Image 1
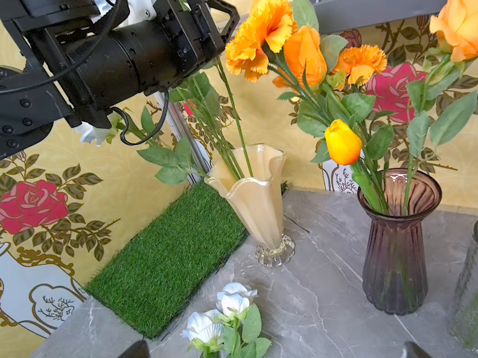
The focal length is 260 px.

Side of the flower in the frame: left.
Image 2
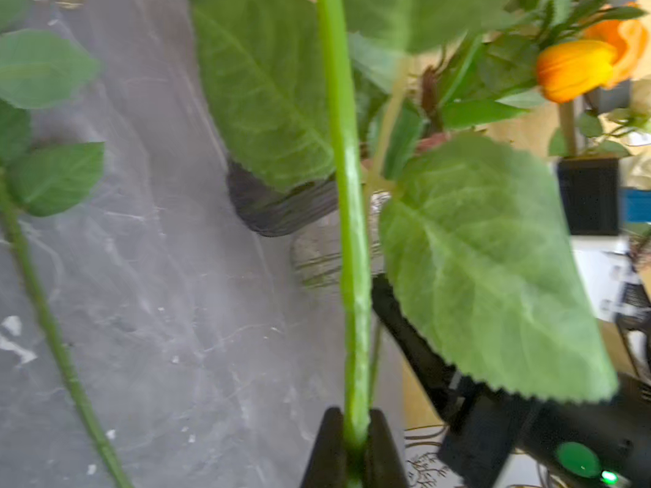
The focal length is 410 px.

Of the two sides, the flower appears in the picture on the right.
